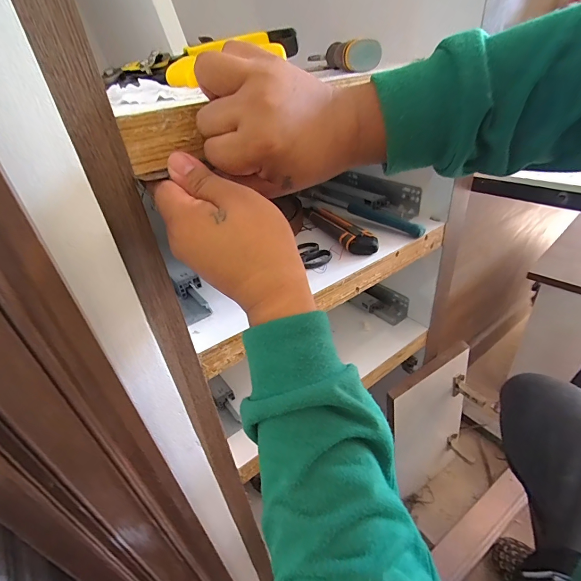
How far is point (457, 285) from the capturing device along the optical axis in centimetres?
92.0

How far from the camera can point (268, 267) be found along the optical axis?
217 millimetres

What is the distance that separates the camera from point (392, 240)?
0.509 meters

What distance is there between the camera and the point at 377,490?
0.692 ft

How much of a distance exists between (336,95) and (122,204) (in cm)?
17.1

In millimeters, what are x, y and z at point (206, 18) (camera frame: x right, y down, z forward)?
(-204, -660, 829)

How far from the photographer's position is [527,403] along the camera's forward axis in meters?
0.523

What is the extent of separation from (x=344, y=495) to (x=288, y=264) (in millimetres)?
142

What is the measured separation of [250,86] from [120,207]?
122mm

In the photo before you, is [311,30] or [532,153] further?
[311,30]

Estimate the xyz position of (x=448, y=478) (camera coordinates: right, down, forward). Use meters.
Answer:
(0.410, 0.488, 0.885)

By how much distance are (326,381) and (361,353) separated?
43.4cm

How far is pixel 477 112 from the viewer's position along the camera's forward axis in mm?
228

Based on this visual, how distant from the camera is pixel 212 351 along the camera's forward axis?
35.5 centimetres

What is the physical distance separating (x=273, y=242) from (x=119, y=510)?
0.283 metres

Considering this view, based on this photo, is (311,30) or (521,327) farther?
(521,327)

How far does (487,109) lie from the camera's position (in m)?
0.226

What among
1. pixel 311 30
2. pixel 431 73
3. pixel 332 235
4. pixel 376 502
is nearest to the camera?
pixel 376 502

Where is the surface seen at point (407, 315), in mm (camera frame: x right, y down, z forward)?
(238, 51, 696)

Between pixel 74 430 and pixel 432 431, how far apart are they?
89.5 centimetres

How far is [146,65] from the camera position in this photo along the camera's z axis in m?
0.325

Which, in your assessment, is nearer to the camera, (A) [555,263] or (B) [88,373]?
(B) [88,373]

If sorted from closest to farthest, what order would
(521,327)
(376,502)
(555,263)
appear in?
(376,502) → (555,263) → (521,327)
